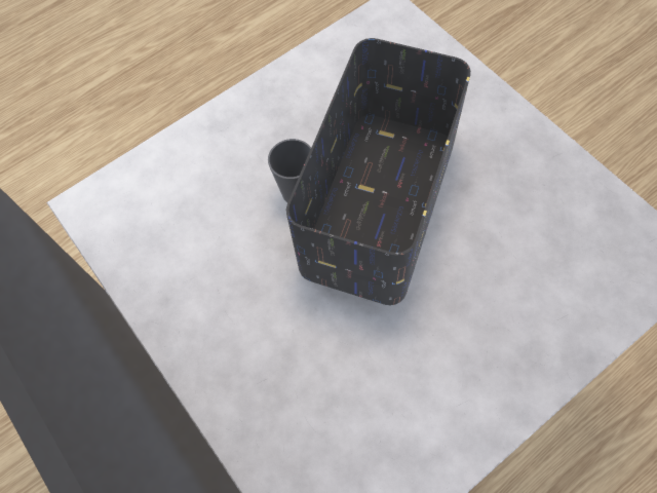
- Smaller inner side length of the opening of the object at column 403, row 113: 18.3 cm
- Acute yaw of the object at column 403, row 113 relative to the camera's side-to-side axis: 71 degrees
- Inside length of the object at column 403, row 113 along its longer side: 35.3 cm
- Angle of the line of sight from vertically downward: 25 degrees
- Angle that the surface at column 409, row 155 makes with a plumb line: 90 degrees
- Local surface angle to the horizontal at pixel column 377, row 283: 90 degrees
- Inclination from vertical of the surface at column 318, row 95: 90 degrees
